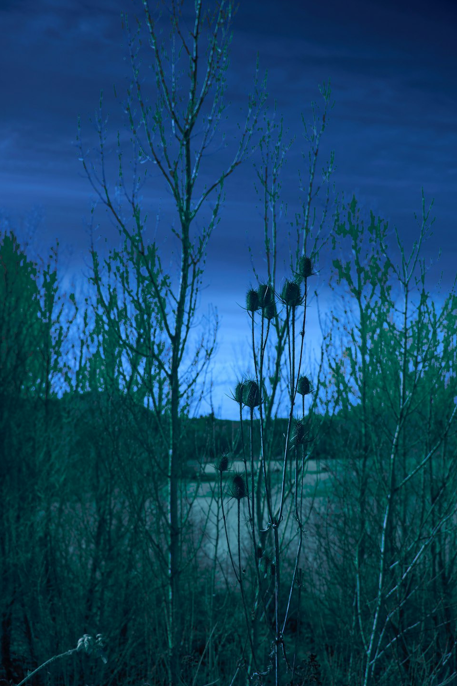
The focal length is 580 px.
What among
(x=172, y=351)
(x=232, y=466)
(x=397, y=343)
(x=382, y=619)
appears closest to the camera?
(x=232, y=466)

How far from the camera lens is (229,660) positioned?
724 cm

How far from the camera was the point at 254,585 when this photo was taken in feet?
22.1

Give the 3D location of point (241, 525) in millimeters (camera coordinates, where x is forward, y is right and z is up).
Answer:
(14488, 333, -4537)

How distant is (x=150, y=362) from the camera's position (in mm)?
6229

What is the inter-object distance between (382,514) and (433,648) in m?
2.52

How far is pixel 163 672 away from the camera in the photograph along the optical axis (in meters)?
5.74

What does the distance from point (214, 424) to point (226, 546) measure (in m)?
7.43

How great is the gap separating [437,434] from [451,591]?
7.93ft

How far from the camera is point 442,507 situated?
25.9ft

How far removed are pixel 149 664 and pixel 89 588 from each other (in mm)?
3945

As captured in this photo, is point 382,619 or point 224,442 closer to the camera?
point 382,619

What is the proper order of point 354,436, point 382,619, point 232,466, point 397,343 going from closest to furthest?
point 232,466
point 382,619
point 397,343
point 354,436

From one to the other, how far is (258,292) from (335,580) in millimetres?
7547

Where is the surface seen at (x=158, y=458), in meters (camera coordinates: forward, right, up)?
(8.55, -1.03, -1.69)

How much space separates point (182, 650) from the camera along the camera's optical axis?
782 centimetres

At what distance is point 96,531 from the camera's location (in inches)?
388

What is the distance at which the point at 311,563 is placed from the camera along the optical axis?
10197 mm

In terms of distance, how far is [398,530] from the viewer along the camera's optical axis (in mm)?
11216

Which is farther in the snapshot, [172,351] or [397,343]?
[397,343]

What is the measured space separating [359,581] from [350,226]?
21.7 feet

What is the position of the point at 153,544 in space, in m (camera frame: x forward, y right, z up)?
(5.06, -0.65, -1.74)

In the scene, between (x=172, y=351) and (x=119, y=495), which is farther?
(x=119, y=495)
